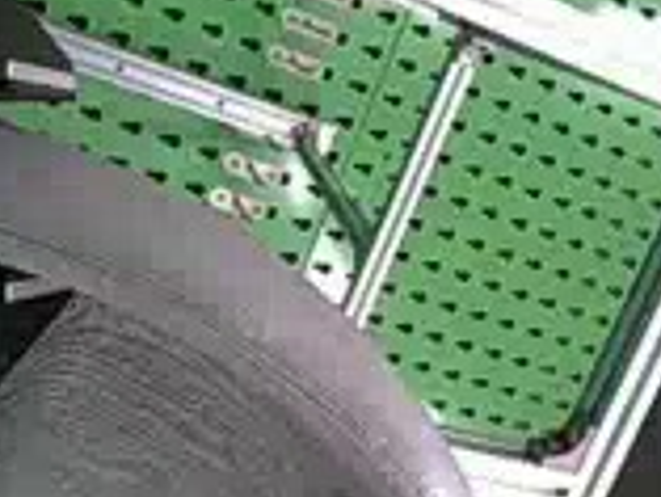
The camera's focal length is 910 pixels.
The estimated depth of point (x=583, y=208) from the camera is 1.3 metres.
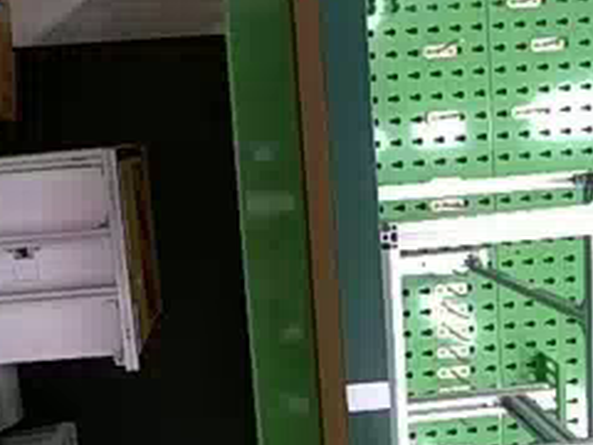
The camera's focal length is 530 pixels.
The estimated depth of point (x=179, y=8) from the camera is 1.2 metres.
